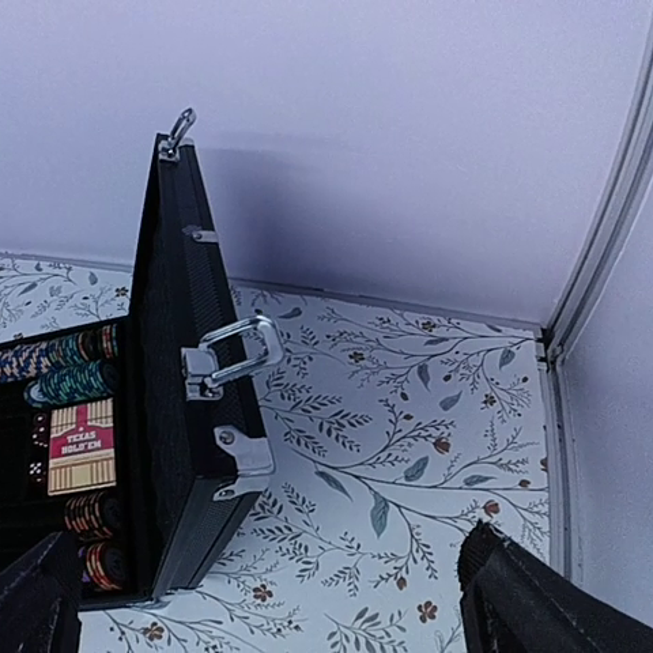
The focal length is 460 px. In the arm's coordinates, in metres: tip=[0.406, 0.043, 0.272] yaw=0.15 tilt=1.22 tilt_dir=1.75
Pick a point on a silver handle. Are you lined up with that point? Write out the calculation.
Silver handle: at (264, 325)
Going straight down, the gripper lands at: (296, 647)
Offset right in the picture ~ -0.003 m
Offset up in the picture ~ 0.096 m
Picture right, in the arm's axes = (cos(yaw), sin(yaw)) = (cos(0.15), sin(0.15)) = (0.989, 0.149)
Picture up, in the arm's axes = (-sin(yaw), cos(yaw)) = (-0.149, 0.989)
Move = offset right * picture right + offset up * picture up = -0.003 * (0.989, 0.149) + 0.096 * (-0.149, 0.989) = (-0.017, 0.094) m
New position = tip + move = (0.406, 0.043) + (-0.017, 0.094) = (0.389, 0.137) m
Length of the move = sqrt((-0.017)**2 + 0.094**2) = 0.096 m
Lined up (within 0.02 m)? 0.096 >= 0.02, so no
